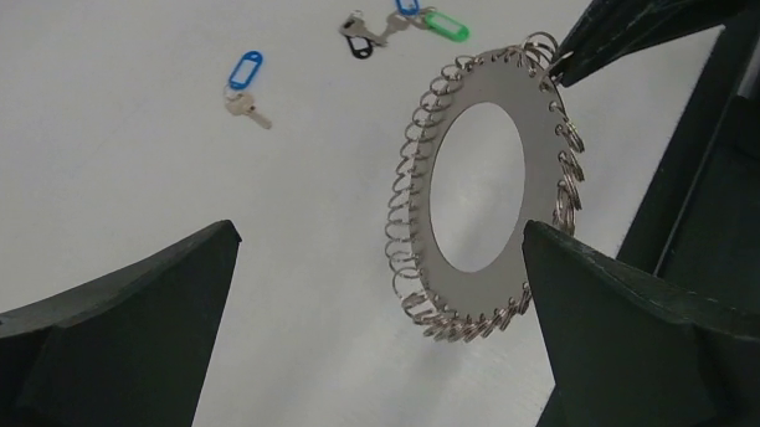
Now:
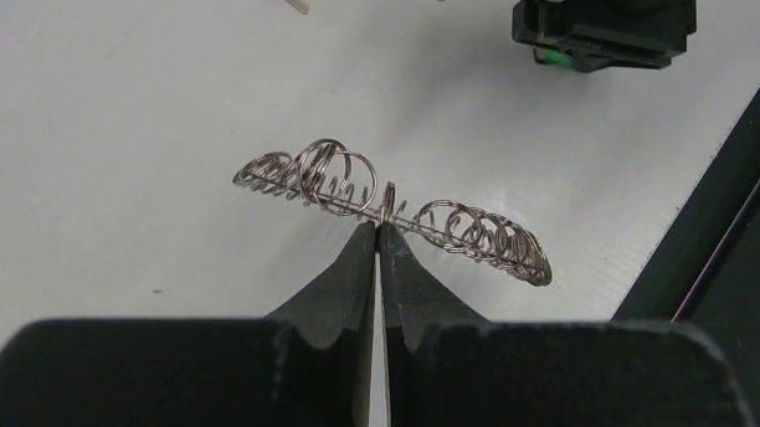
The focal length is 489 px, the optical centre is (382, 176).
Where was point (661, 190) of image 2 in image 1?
hidden
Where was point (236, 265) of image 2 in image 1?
hidden
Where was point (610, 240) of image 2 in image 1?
hidden
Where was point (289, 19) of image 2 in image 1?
[254, 133]
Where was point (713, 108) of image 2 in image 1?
[611, 205]
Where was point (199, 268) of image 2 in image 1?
hidden
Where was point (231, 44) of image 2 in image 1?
[200, 154]
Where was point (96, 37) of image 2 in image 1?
[69, 148]
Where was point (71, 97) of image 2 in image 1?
[40, 203]
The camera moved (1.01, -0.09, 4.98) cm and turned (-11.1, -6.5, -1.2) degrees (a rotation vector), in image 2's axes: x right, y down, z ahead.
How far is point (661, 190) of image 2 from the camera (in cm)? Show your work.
In image 1: hidden, so can't triangulate
Depth ≈ 33.7 cm
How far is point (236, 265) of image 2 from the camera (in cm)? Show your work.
In image 1: hidden, so can't triangulate
Depth ≈ 36.3 cm
